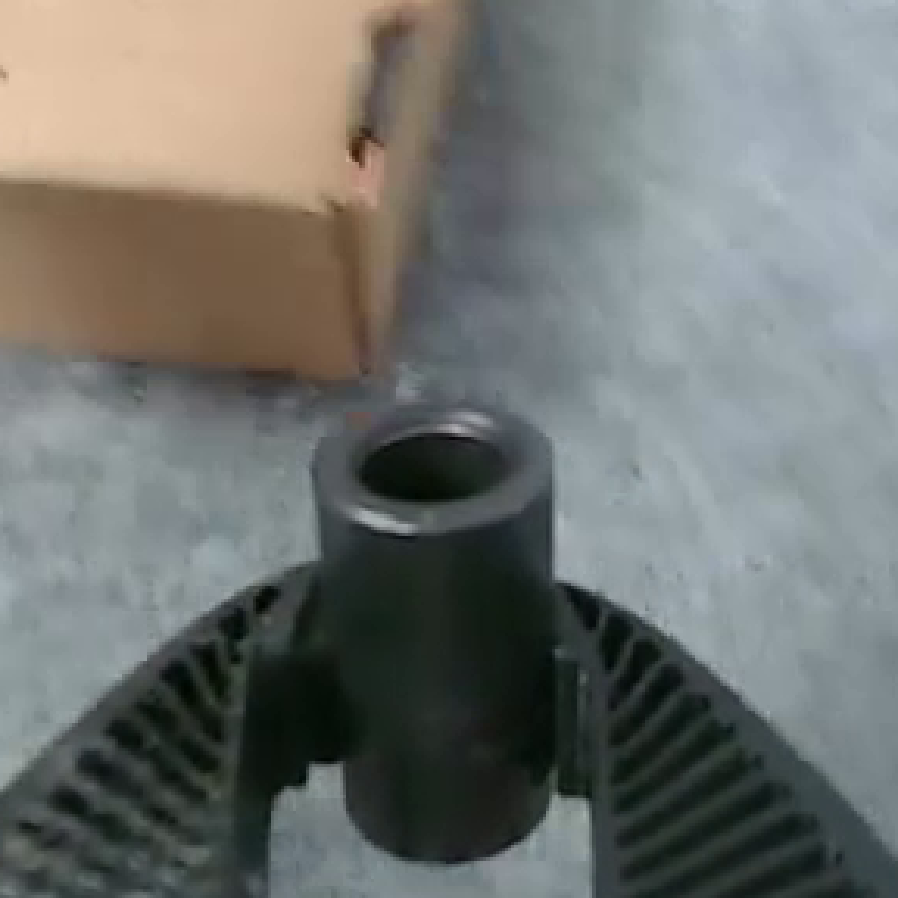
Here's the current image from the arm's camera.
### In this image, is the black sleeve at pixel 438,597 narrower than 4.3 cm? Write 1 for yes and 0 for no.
1

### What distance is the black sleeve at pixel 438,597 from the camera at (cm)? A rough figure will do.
Depth: 11 cm.

